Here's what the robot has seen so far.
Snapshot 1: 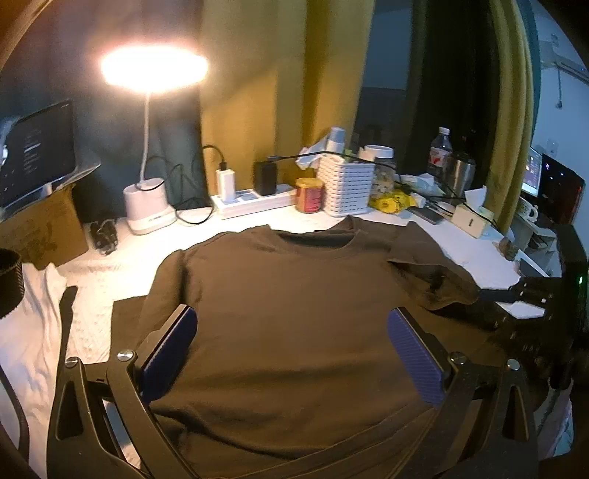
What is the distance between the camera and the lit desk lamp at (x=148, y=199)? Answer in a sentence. The lit desk lamp at (x=148, y=199) has a depth from the camera of 369 mm.
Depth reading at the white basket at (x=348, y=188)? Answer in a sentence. The scene depth at the white basket at (x=348, y=188) is 429 mm.
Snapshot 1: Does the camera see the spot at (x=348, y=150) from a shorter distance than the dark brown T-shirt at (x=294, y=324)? No.
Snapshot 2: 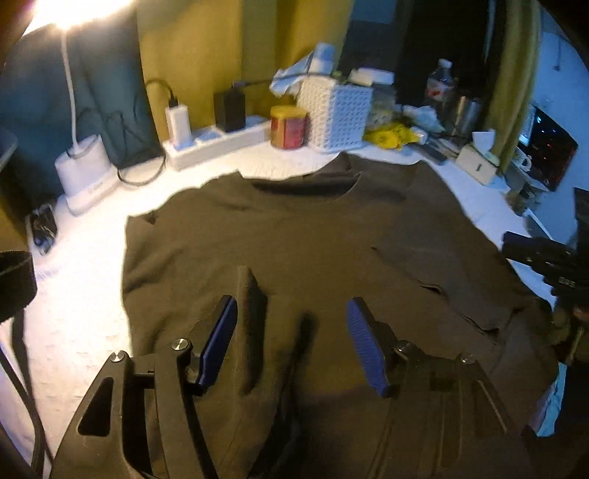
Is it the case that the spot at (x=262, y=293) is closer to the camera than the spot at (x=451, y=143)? Yes.
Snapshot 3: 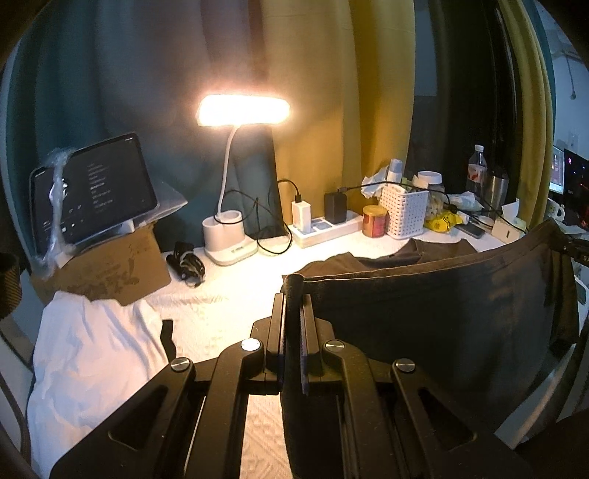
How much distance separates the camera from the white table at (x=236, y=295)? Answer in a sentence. The picture puts the white table at (x=236, y=295) at a depth of 362 mm.
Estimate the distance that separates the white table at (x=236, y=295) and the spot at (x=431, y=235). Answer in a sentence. The real-world distance between the white table at (x=236, y=295) and the spot at (x=431, y=235) is approximately 474 mm.
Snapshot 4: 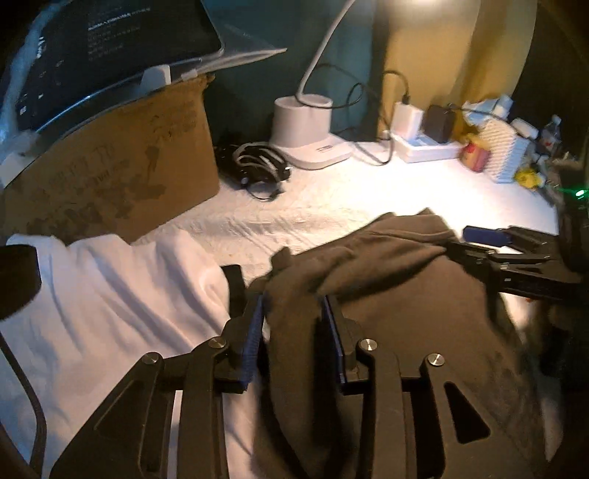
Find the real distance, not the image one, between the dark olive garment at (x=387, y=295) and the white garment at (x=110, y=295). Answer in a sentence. The 3D distance between the dark olive garment at (x=387, y=295) and the white garment at (x=110, y=295) comes to 187 mm.
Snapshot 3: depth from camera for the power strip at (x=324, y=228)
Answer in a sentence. The depth of the power strip at (x=324, y=228) is 501 mm.
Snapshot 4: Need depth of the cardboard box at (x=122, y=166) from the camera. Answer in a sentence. The estimated depth of the cardboard box at (x=122, y=166) from the camera is 133 mm.
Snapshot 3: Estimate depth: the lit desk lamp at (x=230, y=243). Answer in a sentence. From where the picture was taken, the lit desk lamp at (x=230, y=243) is about 471 mm away.
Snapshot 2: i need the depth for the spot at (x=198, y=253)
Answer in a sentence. From the lens, the spot at (x=198, y=253) is about 191 mm away.
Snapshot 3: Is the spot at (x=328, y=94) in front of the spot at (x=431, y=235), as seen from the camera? Yes.
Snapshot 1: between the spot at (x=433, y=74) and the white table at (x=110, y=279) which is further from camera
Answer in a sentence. Seen from the camera, of the spot at (x=433, y=74) and the white table at (x=110, y=279) the further one is the spot at (x=433, y=74).
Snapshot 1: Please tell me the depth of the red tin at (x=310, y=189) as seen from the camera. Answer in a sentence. Along the camera's viewing axis, the red tin at (x=310, y=189) is 443 mm out.
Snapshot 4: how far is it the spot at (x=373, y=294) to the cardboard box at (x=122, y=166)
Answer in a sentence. Going straight from the spot at (x=373, y=294) to the cardboard box at (x=122, y=166) covers 213 mm.
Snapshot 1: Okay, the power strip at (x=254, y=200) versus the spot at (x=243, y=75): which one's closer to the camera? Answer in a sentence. Measured from the camera, the closer of the power strip at (x=254, y=200) and the spot at (x=243, y=75) is the spot at (x=243, y=75).
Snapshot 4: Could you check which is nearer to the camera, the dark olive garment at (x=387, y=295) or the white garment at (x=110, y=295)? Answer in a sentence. When the dark olive garment at (x=387, y=295) and the white garment at (x=110, y=295) are compared by distance to the camera, the closer is the white garment.
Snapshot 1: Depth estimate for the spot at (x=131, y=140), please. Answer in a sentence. Looking through the camera, the spot at (x=131, y=140) is about 312 mm away.
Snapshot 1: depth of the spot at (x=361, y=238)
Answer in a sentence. The spot at (x=361, y=238) has a depth from the camera of 359 mm.
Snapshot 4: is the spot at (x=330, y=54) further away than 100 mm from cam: Yes.
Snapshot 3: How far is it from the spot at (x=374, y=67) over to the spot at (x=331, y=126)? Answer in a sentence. The spot at (x=331, y=126) lies at a distance from the spot at (x=374, y=67) of about 187 mm.
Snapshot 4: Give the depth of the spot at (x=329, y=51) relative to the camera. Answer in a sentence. Judging by eye, the spot at (x=329, y=51) is 216 mm from the camera.
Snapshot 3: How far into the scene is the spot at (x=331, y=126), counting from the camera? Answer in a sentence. Looking through the camera, the spot at (x=331, y=126) is about 415 mm away.
